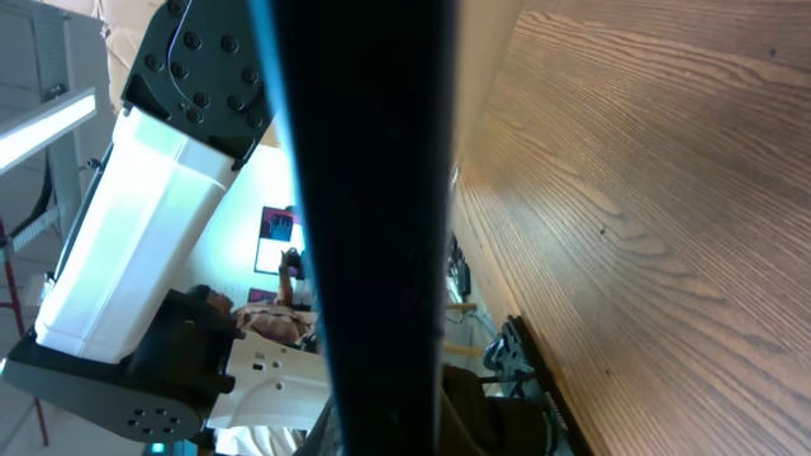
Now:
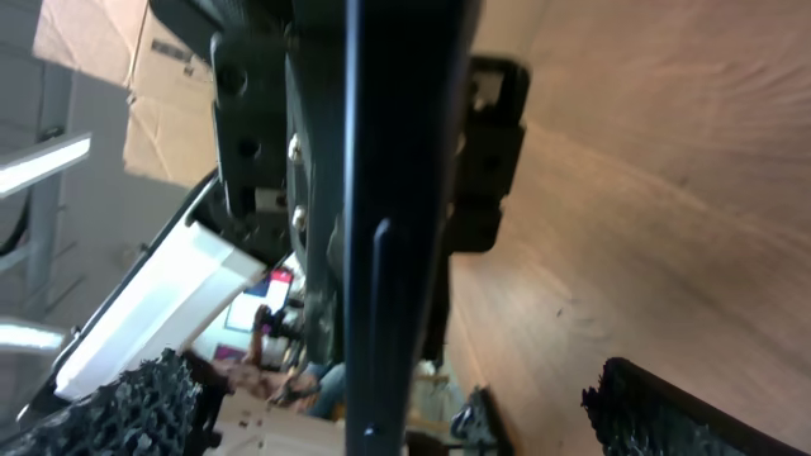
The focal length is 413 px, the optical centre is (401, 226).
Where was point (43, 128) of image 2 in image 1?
[45, 87]
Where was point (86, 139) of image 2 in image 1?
[91, 95]
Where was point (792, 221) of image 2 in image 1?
out of view
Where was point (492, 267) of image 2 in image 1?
[519, 187]
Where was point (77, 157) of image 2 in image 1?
[86, 115]
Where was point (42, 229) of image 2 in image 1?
[67, 190]
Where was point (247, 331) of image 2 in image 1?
[276, 273]
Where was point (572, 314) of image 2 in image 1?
[619, 231]
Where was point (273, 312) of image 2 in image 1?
[298, 253]
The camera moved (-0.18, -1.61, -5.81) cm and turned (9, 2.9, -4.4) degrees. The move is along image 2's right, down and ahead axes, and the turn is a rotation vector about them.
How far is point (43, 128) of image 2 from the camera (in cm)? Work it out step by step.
Match in image 1: (45, 87)
Lens distortion: small
Corrected for the turn = (45, 87) rotated by (-9, -2.9, 4.4) degrees = (34, 124)
Disparity in x = 34 - 43 = -9 px, too small to triangulate
Estimated depth ≈ 268.1 cm
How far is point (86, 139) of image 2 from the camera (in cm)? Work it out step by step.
Match in image 1: (91, 95)
Lens distortion: small
Corrected for the turn = (91, 95) rotated by (-9, -2.9, 4.4) degrees = (80, 136)
Disparity in x = 80 - 86 = -6 px, too small to triangulate
Estimated depth ≈ 288.6 cm
